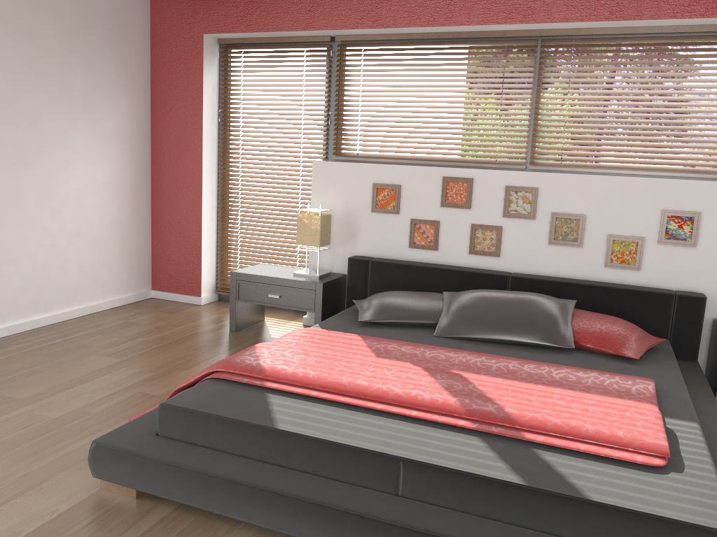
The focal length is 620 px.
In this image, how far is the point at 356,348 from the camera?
2.92 metres

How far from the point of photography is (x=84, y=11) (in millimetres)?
4257

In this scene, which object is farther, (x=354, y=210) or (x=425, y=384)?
(x=354, y=210)

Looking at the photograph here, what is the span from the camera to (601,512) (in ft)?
5.60

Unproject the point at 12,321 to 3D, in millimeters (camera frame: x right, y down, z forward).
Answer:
(-2226, 341, 4000)

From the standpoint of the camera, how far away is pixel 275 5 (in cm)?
444

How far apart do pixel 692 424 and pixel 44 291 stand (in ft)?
12.7

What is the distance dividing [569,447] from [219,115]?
3.92 m

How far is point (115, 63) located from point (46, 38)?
2.00 feet

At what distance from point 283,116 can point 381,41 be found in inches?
37.4

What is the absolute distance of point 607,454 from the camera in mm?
1962

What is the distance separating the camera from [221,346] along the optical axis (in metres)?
3.96

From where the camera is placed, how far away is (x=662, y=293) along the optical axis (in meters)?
3.50

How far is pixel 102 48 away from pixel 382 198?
229cm

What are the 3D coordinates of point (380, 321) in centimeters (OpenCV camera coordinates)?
(12, 29, 342)

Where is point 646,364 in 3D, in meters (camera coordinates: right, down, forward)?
(1.39, 0.46, 3.00)

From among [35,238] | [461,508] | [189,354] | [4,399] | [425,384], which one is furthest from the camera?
[35,238]

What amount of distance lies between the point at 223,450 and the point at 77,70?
10.6 feet

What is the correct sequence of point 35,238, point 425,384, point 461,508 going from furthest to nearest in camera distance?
point 35,238 → point 425,384 → point 461,508

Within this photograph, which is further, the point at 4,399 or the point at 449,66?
the point at 449,66

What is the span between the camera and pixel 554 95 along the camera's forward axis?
406cm

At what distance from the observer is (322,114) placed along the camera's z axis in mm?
4622

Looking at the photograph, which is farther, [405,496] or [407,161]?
[407,161]
